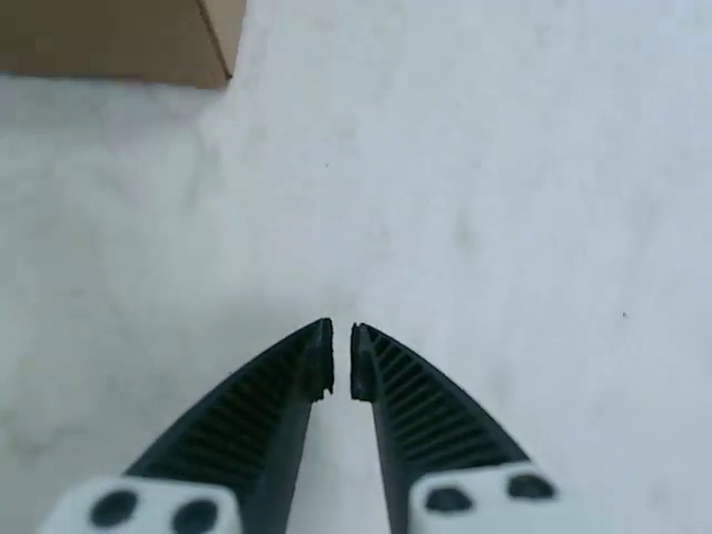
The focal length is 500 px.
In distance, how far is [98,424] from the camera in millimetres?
140

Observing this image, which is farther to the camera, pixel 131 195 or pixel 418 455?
pixel 131 195

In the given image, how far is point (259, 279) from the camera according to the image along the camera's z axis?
15.4 cm

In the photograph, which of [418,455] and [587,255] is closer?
[418,455]

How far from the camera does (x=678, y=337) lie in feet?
0.498

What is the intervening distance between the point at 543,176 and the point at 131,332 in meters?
0.137

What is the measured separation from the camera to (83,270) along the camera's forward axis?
152mm

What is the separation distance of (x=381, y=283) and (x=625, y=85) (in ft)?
0.362

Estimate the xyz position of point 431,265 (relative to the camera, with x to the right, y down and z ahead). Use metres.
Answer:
(0.020, -0.001, 0.156)

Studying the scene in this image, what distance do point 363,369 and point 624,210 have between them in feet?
0.345

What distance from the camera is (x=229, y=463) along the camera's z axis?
8.5cm

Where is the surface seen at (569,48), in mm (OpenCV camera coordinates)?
(71, -77, 178)

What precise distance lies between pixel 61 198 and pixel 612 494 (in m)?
0.185

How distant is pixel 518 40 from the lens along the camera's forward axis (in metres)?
0.179

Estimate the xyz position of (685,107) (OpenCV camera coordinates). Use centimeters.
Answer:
(10.9, -5.5, 17.2)

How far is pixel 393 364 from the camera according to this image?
0.113 metres

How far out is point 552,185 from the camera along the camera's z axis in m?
0.164

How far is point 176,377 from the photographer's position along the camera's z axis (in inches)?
5.71

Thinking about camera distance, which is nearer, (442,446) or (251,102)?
(442,446)

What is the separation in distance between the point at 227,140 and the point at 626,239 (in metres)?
0.132

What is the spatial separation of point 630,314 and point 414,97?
0.322 feet
